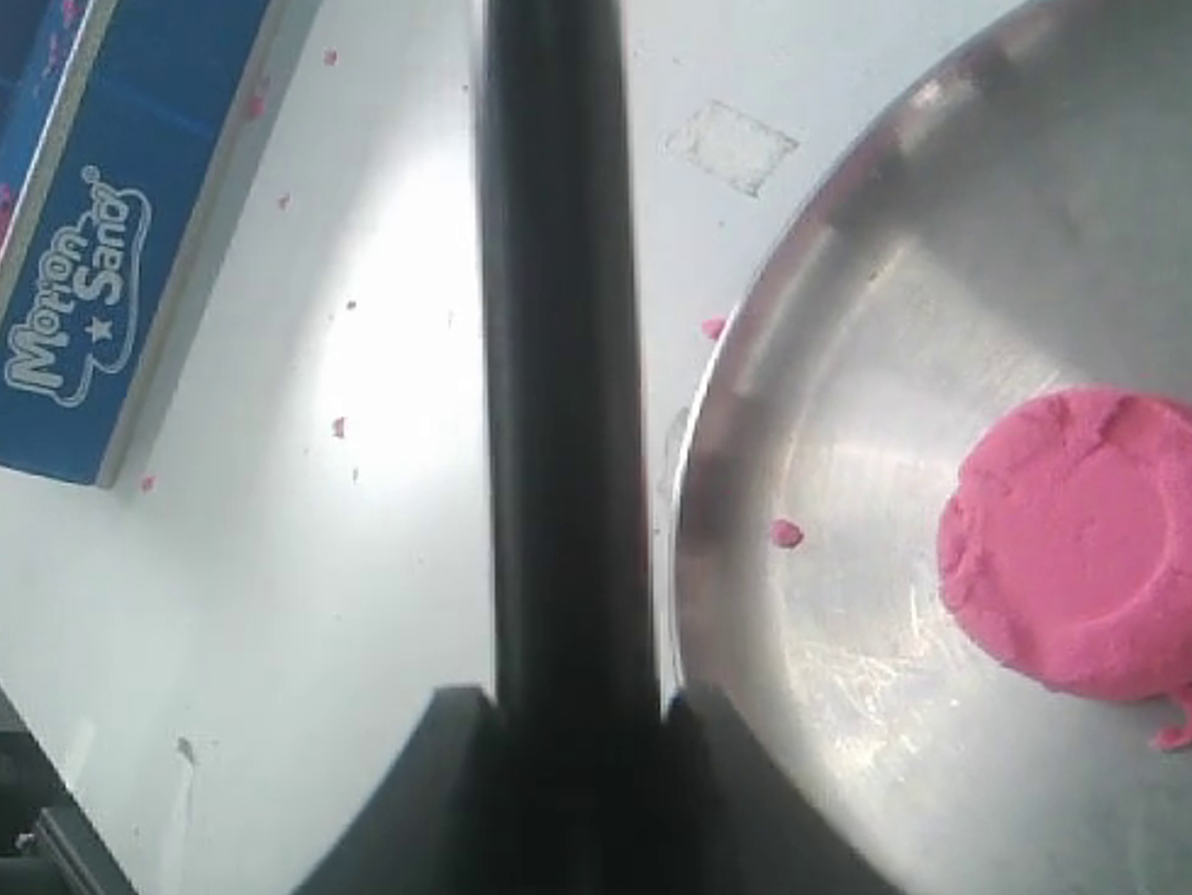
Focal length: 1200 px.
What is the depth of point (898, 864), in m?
0.288
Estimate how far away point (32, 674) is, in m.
0.703
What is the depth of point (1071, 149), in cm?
29.7
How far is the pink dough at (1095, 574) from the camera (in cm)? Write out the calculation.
Actual size ~ 6.1 cm
Endpoints: (1042, 682), (1181, 405)
Size in pixels = sqrt((1181 - 1042)**2 + (682 - 405)**2) = 310 px
Depth = focal length * actual size / size in pixels = 1200 * 6.1 / 310 = 23.6 cm
